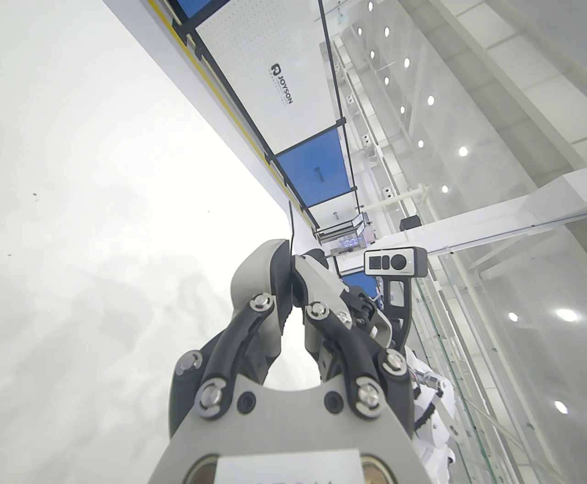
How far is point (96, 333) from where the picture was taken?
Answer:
0.16 m
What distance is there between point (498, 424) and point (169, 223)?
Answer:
6.01 m
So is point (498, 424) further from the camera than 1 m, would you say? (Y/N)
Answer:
Y
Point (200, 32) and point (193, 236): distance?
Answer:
2.25 m
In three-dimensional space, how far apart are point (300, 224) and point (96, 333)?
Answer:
3.04 m
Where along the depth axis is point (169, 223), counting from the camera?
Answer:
0.26 m
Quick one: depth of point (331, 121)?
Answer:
2.19 m
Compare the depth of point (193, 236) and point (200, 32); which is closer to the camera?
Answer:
point (193, 236)
